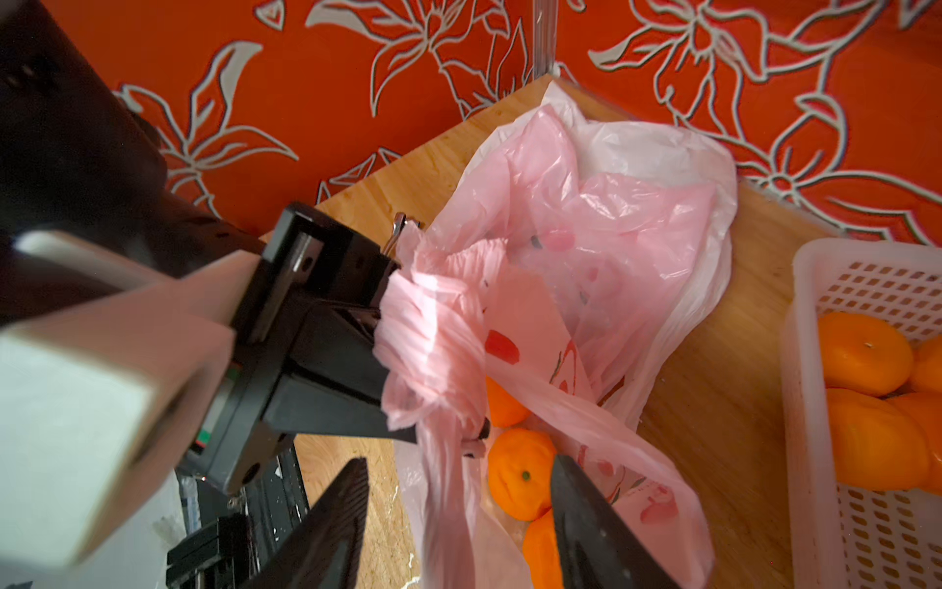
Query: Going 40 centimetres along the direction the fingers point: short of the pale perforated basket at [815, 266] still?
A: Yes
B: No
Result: B
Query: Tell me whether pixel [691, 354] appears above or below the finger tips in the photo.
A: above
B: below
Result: A
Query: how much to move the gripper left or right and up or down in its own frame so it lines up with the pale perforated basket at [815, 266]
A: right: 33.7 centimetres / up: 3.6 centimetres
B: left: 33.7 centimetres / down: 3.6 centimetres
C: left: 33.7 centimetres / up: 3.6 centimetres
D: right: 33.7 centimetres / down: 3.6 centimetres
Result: D
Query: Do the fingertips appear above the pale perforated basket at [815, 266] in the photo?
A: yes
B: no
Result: B
